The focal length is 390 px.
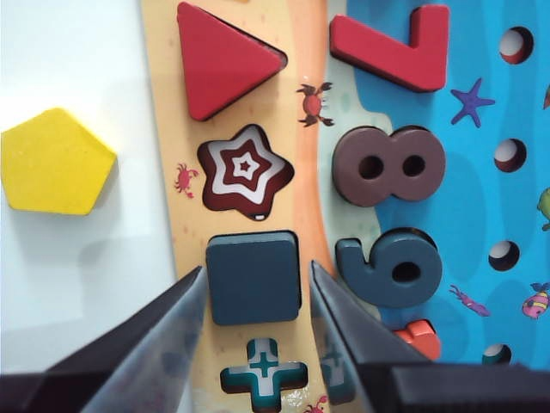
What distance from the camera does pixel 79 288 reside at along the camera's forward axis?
0.467ft

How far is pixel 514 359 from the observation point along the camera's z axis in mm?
163

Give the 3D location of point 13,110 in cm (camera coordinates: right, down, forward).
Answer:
(-8.7, -3.1, 12.7)

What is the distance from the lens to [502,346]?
0.164 m

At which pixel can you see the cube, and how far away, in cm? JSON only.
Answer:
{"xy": [253, 277], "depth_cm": 13.8}

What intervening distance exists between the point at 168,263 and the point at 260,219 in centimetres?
3.8

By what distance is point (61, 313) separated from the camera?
0.142 meters

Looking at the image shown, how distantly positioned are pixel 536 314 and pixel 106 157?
17.5cm

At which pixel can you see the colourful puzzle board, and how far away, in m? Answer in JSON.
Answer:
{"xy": [168, 104], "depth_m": 0.135}

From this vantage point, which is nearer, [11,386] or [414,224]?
[11,386]

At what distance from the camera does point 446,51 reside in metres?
0.131

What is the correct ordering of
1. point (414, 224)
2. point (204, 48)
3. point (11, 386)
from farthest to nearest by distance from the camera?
point (414, 224) → point (204, 48) → point (11, 386)

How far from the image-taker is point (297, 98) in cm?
13.6

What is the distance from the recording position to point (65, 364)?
0.277ft

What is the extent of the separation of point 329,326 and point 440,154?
0.074 meters

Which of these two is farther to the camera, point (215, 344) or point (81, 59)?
point (215, 344)

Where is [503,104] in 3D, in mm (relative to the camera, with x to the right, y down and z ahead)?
(79, -36, 141)

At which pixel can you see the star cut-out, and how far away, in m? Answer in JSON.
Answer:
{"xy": [245, 167], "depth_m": 0.145}

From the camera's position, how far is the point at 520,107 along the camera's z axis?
141 millimetres
